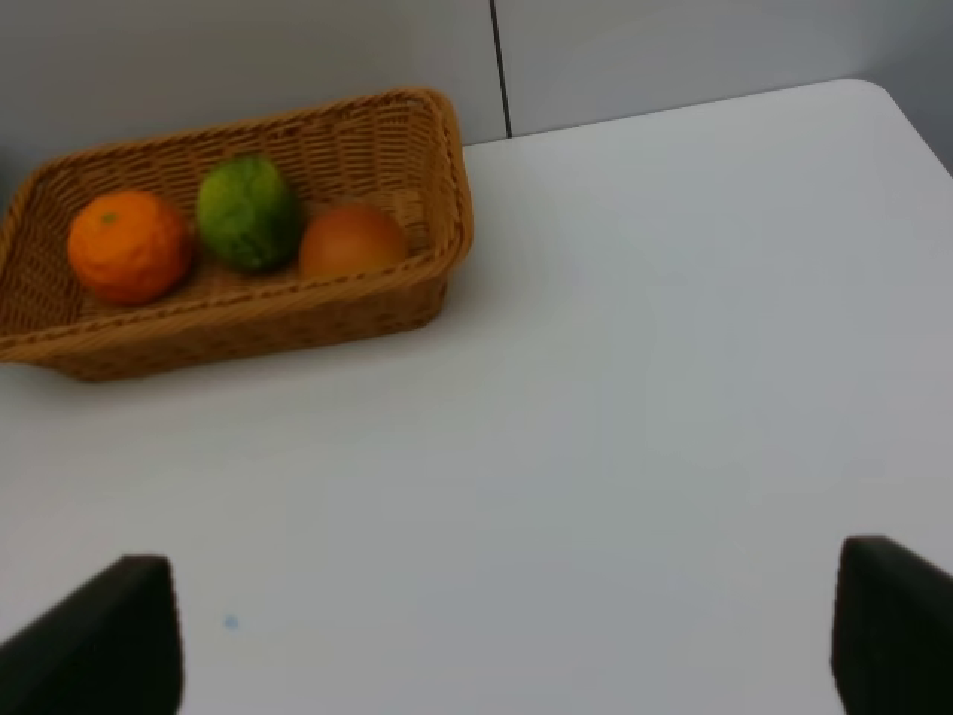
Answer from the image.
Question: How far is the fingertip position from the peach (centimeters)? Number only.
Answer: 42.9

